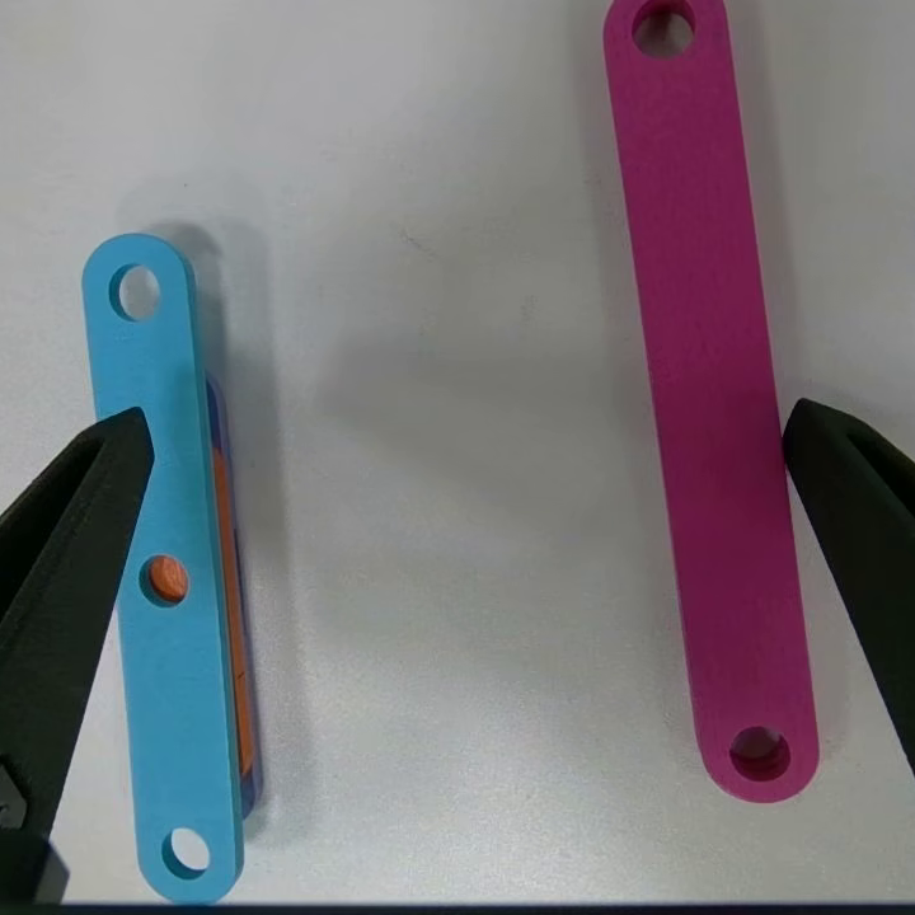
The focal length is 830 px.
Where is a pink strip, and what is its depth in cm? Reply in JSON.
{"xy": [711, 421], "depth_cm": 12.6}
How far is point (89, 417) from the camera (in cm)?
15.8
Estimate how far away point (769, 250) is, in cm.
12.8
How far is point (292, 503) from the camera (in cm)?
15.1
